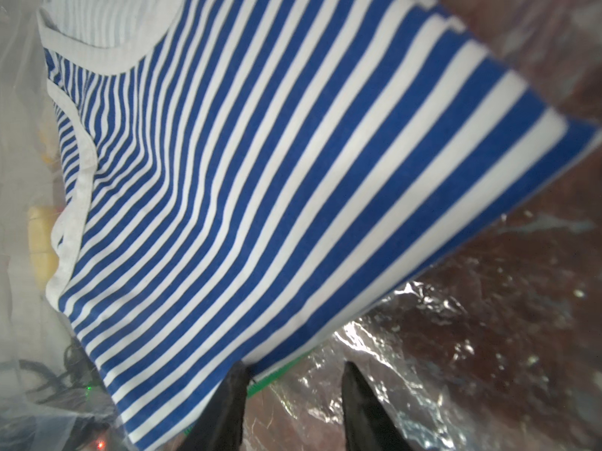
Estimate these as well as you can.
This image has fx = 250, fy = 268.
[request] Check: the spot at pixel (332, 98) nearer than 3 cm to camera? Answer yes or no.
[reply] No.
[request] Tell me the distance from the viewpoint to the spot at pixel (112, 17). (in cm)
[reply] 12.6 cm.
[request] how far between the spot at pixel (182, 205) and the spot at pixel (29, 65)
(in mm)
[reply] 503 mm.
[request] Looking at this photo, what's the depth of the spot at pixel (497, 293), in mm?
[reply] 92 mm.
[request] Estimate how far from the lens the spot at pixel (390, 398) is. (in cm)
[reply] 11.4 cm.
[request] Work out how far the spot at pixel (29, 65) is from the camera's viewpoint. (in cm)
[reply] 37.8 cm.
